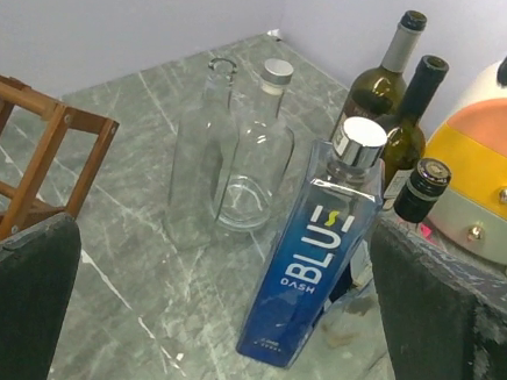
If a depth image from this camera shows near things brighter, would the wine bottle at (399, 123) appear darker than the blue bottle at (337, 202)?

Yes

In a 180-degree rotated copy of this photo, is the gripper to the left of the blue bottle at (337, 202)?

No

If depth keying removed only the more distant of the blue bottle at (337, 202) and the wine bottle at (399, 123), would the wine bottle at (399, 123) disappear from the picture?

Yes

